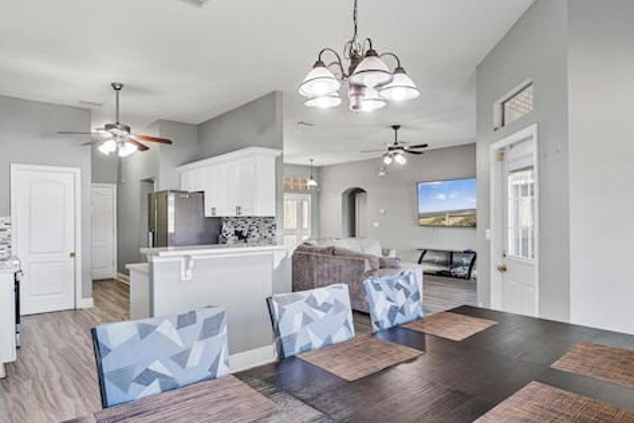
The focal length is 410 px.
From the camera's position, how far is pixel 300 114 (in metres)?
6.67

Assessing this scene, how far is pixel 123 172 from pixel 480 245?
7.47 m

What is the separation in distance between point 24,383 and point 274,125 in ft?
12.9

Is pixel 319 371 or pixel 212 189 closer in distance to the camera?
pixel 319 371

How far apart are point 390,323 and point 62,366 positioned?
327 centimetres

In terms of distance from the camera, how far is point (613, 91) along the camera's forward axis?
2645 millimetres

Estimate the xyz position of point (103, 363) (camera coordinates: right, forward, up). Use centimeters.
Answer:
(-71, 132, -51)

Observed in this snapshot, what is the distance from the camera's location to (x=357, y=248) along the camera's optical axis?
325 inches

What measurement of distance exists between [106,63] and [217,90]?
1.38 meters

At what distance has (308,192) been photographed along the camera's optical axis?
1289cm

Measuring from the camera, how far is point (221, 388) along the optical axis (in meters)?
1.35

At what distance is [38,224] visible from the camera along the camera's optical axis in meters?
5.65

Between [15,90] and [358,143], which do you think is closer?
[15,90]

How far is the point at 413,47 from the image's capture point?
13.7ft

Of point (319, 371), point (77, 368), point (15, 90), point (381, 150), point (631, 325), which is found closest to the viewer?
point (319, 371)

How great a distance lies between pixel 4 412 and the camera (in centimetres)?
282

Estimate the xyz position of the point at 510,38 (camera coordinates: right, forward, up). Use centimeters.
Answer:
(175, 381, 157)

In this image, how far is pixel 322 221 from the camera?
13.0 metres

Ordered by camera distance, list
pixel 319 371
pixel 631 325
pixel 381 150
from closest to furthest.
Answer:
pixel 319 371, pixel 631 325, pixel 381 150

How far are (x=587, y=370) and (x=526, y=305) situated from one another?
1971mm

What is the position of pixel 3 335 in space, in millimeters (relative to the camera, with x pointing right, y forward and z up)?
(-2764, 3461, -1092)

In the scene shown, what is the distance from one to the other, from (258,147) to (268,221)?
1.08m

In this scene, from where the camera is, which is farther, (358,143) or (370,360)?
(358,143)
